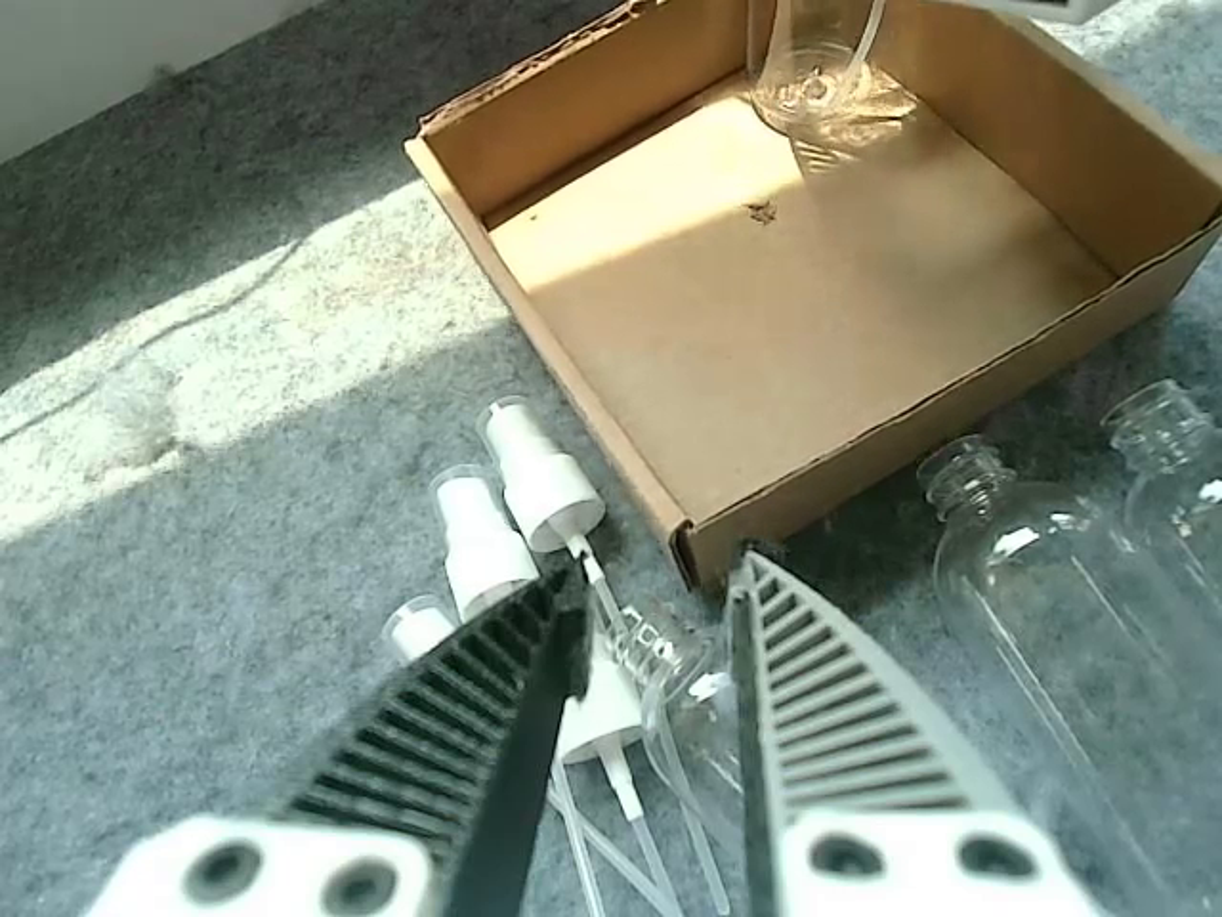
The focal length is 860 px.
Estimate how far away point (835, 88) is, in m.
0.278
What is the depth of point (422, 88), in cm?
32.4
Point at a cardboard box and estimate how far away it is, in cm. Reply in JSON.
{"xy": [766, 316], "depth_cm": 25.1}
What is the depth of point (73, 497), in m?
0.280
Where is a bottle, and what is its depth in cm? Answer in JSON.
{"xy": [1066, 612], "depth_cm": 20.2}
